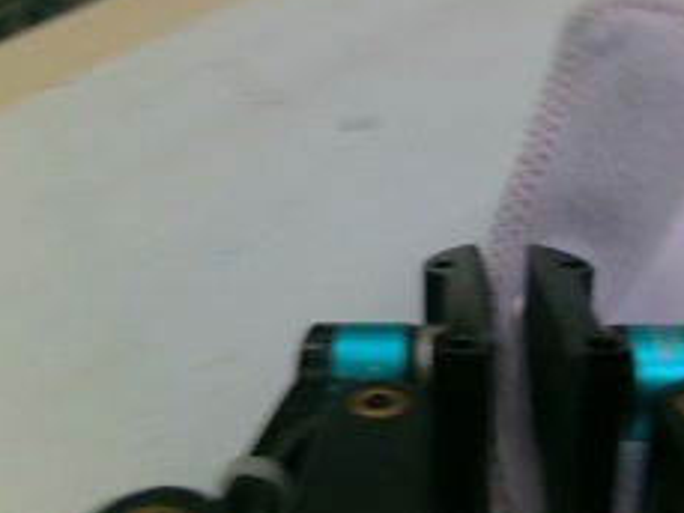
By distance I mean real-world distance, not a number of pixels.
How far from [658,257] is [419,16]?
0.426ft

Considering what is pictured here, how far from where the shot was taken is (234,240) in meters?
0.199

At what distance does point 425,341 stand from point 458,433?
1.3 centimetres

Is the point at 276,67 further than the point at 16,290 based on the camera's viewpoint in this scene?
Yes

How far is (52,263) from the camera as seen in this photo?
0.210m

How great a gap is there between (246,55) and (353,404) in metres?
0.202

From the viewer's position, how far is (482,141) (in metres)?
0.199

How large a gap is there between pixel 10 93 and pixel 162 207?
9.7cm

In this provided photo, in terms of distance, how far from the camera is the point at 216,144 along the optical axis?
224 millimetres

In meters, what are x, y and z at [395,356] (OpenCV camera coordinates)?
(0.007, 0.013, 0.082)

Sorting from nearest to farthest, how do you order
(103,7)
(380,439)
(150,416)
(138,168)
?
(380,439), (150,416), (138,168), (103,7)

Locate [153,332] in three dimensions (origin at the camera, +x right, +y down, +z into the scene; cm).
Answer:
(-5.0, 2.1, 18.7)

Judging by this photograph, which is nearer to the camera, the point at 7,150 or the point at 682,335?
the point at 682,335

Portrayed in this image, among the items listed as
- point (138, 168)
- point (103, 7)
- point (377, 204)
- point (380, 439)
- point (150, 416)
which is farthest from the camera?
point (103, 7)

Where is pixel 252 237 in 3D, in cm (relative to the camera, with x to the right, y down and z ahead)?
(-2.5, -0.6, 19.8)

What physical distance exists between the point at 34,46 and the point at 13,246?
106 mm

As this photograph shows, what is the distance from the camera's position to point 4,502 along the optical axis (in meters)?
0.169

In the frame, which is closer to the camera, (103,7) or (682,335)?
(682,335)

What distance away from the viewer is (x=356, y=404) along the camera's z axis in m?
0.070

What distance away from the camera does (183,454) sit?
16.4cm

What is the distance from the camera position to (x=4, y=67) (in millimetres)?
277

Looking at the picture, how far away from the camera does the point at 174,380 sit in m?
0.177

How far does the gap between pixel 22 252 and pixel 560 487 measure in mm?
187
